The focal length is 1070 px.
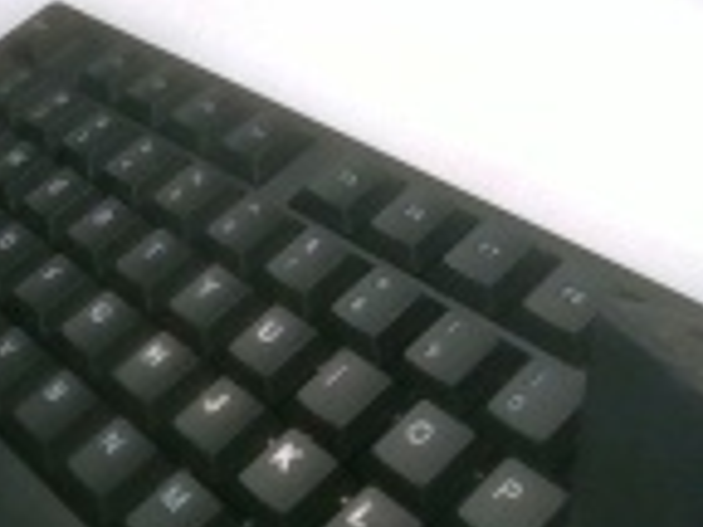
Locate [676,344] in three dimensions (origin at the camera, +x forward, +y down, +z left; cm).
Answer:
(9.5, 0.7, -2.7)

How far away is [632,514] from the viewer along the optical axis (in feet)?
0.311

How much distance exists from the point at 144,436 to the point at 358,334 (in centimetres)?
4.6

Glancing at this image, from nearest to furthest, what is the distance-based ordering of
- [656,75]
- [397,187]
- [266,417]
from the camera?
[266,417] < [397,187] < [656,75]

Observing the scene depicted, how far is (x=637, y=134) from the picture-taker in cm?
26.5

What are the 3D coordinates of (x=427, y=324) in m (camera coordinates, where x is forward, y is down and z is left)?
(0.207, 0.012, -0.013)

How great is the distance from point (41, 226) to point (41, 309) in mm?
31

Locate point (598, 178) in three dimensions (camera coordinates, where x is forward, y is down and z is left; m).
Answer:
(0.257, -0.019, -0.055)

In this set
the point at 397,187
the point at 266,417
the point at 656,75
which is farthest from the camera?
the point at 656,75

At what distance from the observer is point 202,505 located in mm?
182

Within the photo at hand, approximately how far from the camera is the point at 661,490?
9.2cm

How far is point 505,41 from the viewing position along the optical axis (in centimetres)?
29.9

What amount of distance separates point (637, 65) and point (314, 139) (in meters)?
0.089

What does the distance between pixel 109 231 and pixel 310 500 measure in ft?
0.281

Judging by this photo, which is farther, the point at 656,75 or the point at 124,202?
the point at 656,75

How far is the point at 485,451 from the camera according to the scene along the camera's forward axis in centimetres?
18.5

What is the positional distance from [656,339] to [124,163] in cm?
17.7

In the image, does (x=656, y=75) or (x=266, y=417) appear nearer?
(x=266, y=417)

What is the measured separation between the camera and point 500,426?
0.186 m

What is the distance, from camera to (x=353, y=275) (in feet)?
0.716

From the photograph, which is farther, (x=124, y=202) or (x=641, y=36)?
(x=641, y=36)

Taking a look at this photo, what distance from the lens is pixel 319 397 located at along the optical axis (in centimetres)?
19.5

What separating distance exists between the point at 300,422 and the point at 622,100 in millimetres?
129
